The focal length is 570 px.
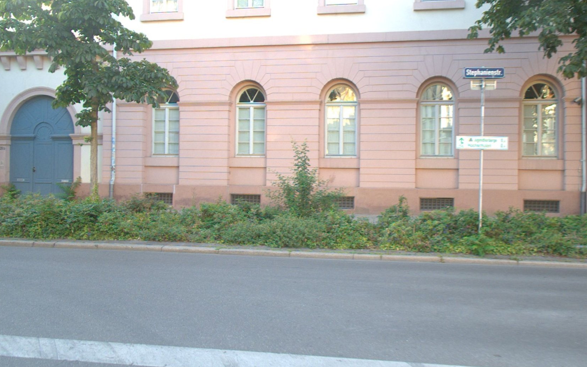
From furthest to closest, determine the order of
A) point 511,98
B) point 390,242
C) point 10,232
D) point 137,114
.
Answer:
point 137,114, point 511,98, point 10,232, point 390,242

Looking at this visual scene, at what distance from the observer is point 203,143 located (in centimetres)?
1922

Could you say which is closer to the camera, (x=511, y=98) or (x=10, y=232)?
(x=10, y=232)

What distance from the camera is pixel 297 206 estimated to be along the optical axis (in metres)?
13.8

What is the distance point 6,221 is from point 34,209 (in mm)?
637

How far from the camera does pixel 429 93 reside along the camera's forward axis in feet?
72.9

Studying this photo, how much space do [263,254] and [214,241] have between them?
59.0 inches

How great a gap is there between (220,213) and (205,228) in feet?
1.94

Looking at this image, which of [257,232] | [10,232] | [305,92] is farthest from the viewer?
[305,92]

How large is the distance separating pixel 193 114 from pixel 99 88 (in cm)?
653

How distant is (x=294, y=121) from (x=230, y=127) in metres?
2.21

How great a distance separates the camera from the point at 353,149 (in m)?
18.6

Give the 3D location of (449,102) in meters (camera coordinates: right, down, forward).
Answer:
(4.91, -2.44, 17.82)

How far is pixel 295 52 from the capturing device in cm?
1850

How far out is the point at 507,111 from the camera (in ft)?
55.9

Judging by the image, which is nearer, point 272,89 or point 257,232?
point 257,232

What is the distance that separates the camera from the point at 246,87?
63.4 ft

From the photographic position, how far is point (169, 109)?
1991 centimetres

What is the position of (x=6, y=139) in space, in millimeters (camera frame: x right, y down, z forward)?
(-10570, -1546, 21363)

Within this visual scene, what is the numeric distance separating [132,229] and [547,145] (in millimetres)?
12377

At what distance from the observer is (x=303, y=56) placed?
60.5 feet

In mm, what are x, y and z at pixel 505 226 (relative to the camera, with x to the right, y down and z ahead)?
(4379, 849, 11675)

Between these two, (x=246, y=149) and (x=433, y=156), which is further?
(x=246, y=149)
